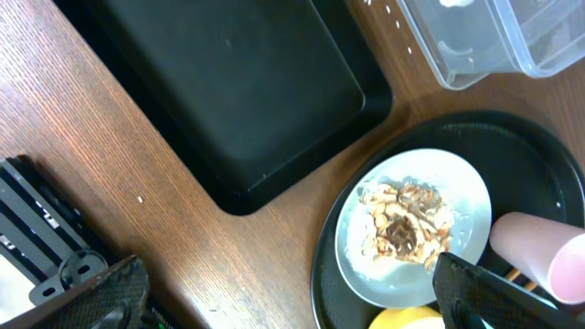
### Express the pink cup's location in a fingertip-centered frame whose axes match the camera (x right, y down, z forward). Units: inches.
[10.1, 1.9, 8.2]

